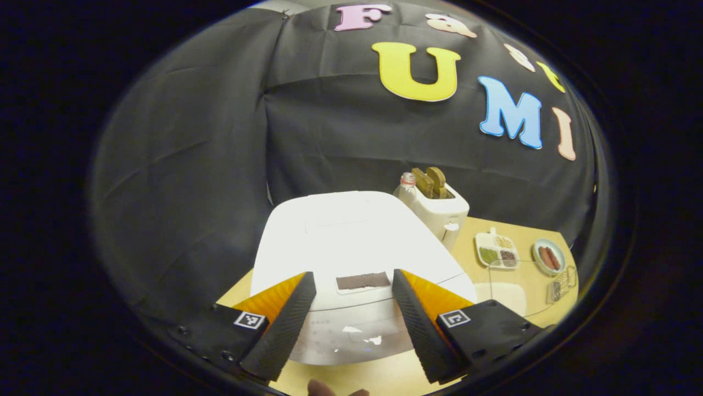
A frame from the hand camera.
distance from the bottle at pixel (406, 181) to the point at (246, 290) is roughly 525 millimetres
Between the point at (220, 256) and the bottle at pixel (406, 181), the one that comes first in depth is the bottle at pixel (406, 181).
From the lens, the point at (339, 306) is about 131 millimetres away.
